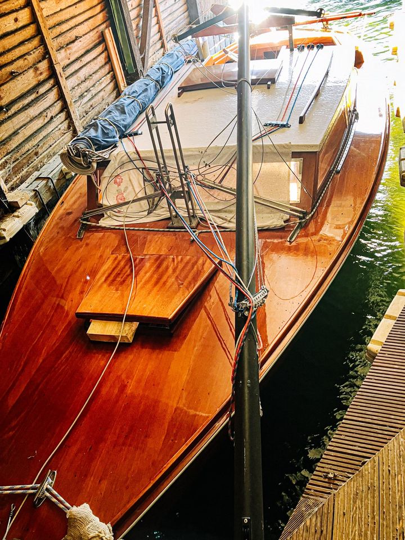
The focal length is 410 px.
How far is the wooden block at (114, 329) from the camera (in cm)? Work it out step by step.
Opposite edges: (87, 330), (135, 332)
Physical size ≈ 34.7 cm
Apparent size = sqrt((135 - 87)^2 + (332 - 330)^2) = 48 px
Distance = focal length * physical size / apparent size = 410 * 34.7 / 48 = 296.4 cm
